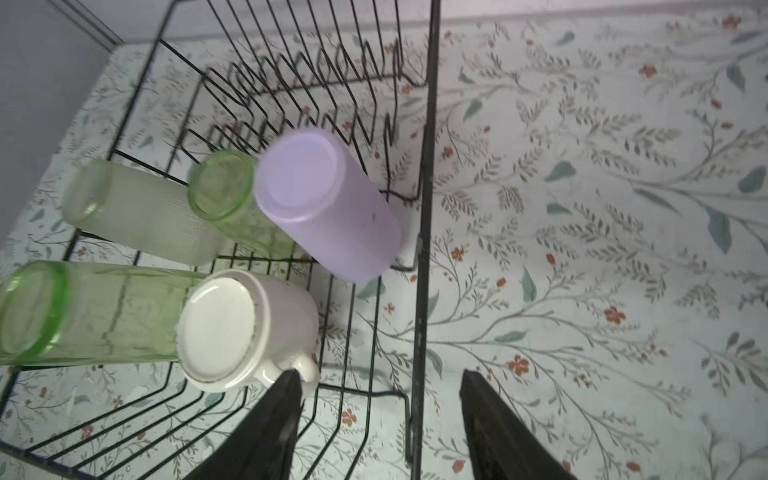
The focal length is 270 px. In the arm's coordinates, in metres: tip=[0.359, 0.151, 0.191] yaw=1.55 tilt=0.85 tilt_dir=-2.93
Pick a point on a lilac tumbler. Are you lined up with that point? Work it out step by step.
Lilac tumbler: pixel (318, 195)
Where the gripper would land, going straight down: (426, 356)
Error right in the picture ≈ -0.040 m
Error up in the picture ≈ 0.086 m
Picture right, in the arm's axes = (cos(yaw), sin(yaw)) = (cos(1.55), sin(1.55)) = (0.021, 1.000)
Picture up, in the arm's axes = (-sin(yaw), cos(yaw)) = (-1.000, 0.021)
Move = error right × picture right + error up × picture up = -0.040 × (0.021, 1.000) + 0.086 × (-1.000, 0.021) = (-0.087, -0.038) m
Goal = tip + move = (0.359, 0.151) + (-0.087, -0.038) = (0.272, 0.113) m
Distance to move = √((-0.087)² + (-0.038)²) = 0.095 m
Lined up (within 0.02 m)? 0.095 ≥ 0.02, so no
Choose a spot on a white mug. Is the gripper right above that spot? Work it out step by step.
White mug: pixel (246, 335)
Where the gripper would land, going straight down: (426, 356)
Error right in the picture ≈ -0.114 m
Error up in the picture ≈ 0.018 m
Picture right, in the arm's axes = (cos(yaw), sin(yaw)) = (cos(1.55), sin(1.55)) = (0.021, 1.000)
Picture up, in the arm's axes = (-sin(yaw), cos(yaw)) = (-1.000, 0.021)
Move = error right × picture right + error up × picture up = -0.114 × (0.021, 1.000) + 0.018 × (-1.000, 0.021) = (-0.020, -0.114) m
Goal = tip + move = (0.359, 0.151) + (-0.020, -0.114) = (0.339, 0.037) m
Distance to move = √((-0.020)² + (-0.114)²) = 0.116 m
Lined up (within 0.02 m)? 0.116 ≥ 0.02, so no
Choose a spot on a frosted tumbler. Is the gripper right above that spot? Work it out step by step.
Frosted tumbler: pixel (124, 204)
Where the gripper would land, going straight down: (426, 356)
Error right in the picture ≈ -0.235 m
Error up in the picture ≈ 0.117 m
Picture right, in the arm's axes = (cos(yaw), sin(yaw)) = (cos(1.55), sin(1.55)) = (0.021, 1.000)
Picture up, in the arm's axes = (-sin(yaw), cos(yaw)) = (-1.000, 0.021)
Move = error right × picture right + error up × picture up = -0.235 × (0.021, 1.000) + 0.117 × (-1.000, 0.021) = (-0.122, -0.233) m
Goal = tip + move = (0.359, 0.151) + (-0.122, -0.233) = (0.237, -0.082) m
Distance to move = √((-0.122)² + (-0.233)²) = 0.263 m
Lined up (within 0.02 m)? 0.263 ≥ 0.02, so no
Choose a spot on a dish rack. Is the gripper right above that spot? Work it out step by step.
Dish rack: pixel (300, 74)
Where the gripper would land, going straight down: (426, 356)
Error right in the picture ≈ -0.168 m
Error up in the picture ≈ 0.371 m
Picture right, in the arm's axes = (cos(yaw), sin(yaw)) = (cos(1.55), sin(1.55)) = (0.021, 1.000)
Picture up, in the arm's axes = (-sin(yaw), cos(yaw)) = (-1.000, 0.021)
Move = error right × picture right + error up × picture up = -0.168 × (0.021, 1.000) + 0.371 × (-1.000, 0.021) = (-0.375, -0.160) m
Goal = tip + move = (0.359, 0.151) + (-0.375, -0.160) = (-0.016, -0.009) m
Distance to move = √((-0.375)² + (-0.160)²) = 0.408 m
Lined up (within 0.02 m)? 0.408 ≥ 0.02, so no
